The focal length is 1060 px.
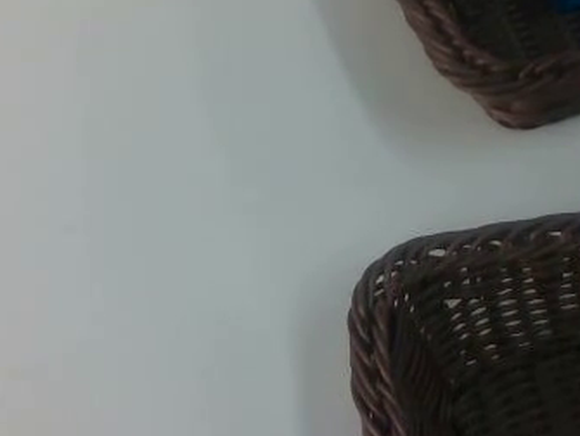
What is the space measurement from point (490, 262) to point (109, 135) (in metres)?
0.205

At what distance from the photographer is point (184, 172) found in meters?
0.494

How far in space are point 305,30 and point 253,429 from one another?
0.683ft

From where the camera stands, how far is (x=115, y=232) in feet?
1.577

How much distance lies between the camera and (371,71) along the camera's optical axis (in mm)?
515

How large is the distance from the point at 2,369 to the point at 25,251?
5.7 centimetres

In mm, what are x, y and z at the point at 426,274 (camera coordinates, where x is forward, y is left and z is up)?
(387, -50, -21)

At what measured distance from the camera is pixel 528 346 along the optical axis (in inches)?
16.38

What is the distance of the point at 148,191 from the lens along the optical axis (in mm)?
491

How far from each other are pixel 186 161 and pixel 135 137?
0.028m

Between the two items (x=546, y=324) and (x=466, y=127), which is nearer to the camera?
(x=546, y=324)

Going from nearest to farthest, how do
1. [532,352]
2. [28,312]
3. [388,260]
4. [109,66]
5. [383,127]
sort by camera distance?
[388,260] → [532,352] → [28,312] → [383,127] → [109,66]

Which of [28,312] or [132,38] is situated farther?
[132,38]

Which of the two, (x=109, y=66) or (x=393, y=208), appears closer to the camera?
(x=393, y=208)

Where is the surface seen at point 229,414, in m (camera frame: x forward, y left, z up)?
(0.430, 0.025, -0.080)

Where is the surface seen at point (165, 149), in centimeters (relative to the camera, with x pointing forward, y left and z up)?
(50.2, 5.8, 3.1)

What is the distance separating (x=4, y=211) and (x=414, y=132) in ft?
0.623

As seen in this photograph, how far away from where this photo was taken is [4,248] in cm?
48.2

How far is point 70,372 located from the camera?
0.447 metres

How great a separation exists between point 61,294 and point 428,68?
201 millimetres

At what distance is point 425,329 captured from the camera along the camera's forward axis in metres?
0.398

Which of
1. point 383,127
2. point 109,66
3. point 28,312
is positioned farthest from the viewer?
point 109,66

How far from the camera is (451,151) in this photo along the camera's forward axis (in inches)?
19.14
